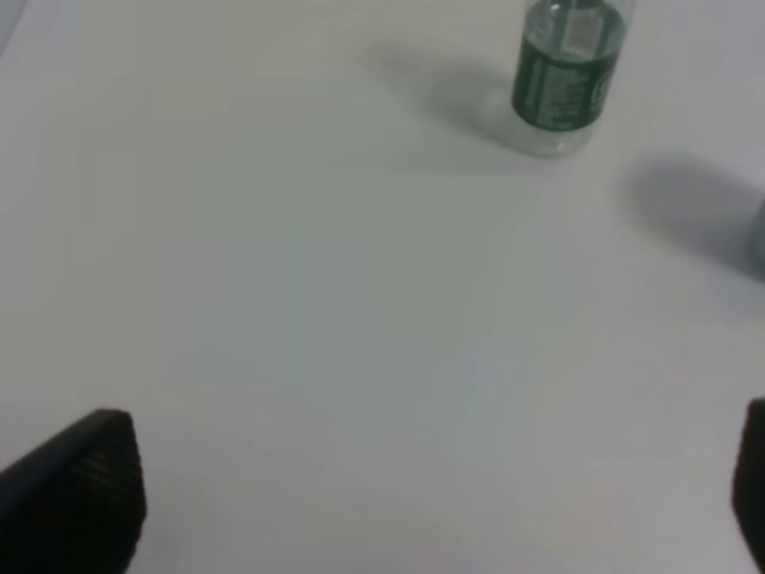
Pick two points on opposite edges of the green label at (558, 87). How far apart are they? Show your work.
Actual size ≈ 4.7 cm
Edge pixels: (516, 81), (606, 94)
Apparent size = √((606 - 516)² + (94 - 81)²) = 91 px
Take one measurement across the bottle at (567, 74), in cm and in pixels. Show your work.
Actual size ≈ 4.7 cm
Edge pixels: (518, 67), (610, 81)
Apparent size = √((610 - 518)² + (81 - 67)²) = 93 px
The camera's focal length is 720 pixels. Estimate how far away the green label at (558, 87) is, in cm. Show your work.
Depth = focal length × actual size / apparent size = 720 × 4.7 / 91 = 37.2 cm
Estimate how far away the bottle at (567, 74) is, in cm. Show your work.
Depth = focal length × actual size / apparent size = 720 × 4.7 / 93 = 36.4 cm
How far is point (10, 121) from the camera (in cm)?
42.0
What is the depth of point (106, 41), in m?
0.460
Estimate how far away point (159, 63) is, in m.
0.449
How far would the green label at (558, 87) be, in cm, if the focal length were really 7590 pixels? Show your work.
Depth = focal length × actual size / apparent size = 7590 × 4.7 / 91 = 392.0 cm
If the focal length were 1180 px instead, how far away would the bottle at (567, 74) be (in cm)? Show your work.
Depth = focal length × actual size / apparent size = 1180 × 4.7 / 93 = 59.6 cm
